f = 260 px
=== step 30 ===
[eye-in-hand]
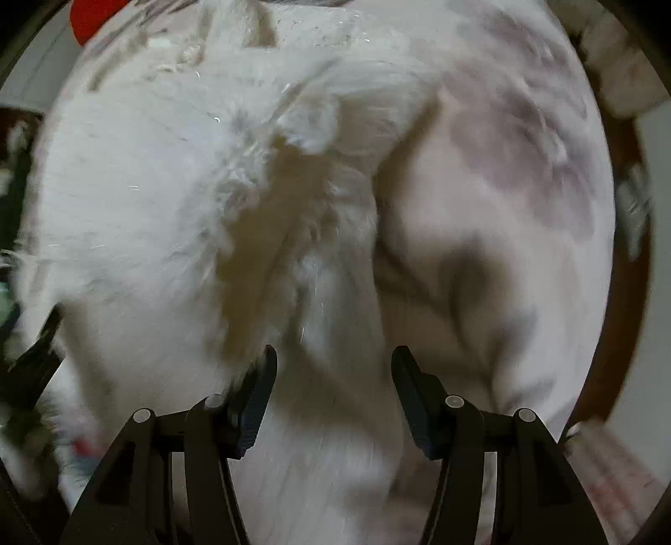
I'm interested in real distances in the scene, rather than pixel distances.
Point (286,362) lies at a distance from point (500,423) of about 0.09 m.
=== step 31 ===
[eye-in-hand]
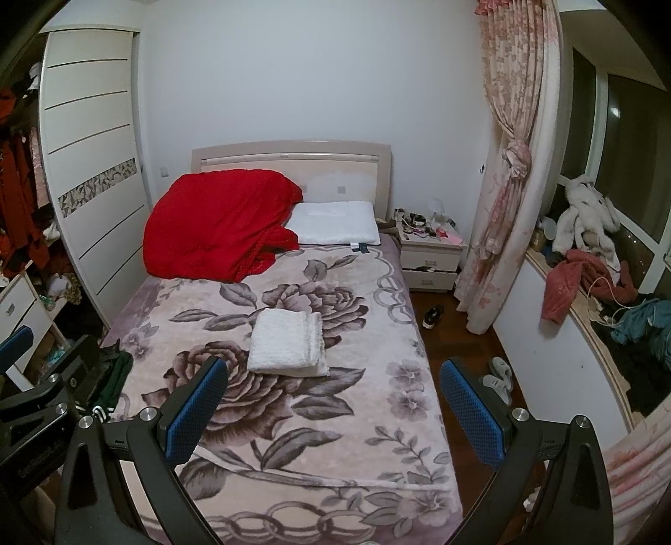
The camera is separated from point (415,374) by 0.85 m.
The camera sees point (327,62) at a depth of 1.23 m.
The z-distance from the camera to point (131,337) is 0.90 m.
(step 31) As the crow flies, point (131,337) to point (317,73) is 1.85 m.
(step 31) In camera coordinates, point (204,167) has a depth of 1.65 m.
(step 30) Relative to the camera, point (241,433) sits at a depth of 0.07 m.
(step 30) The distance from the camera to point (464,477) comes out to 0.04 m.
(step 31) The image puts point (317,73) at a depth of 1.29 m.
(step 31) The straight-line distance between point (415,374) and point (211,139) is 1.96 m.
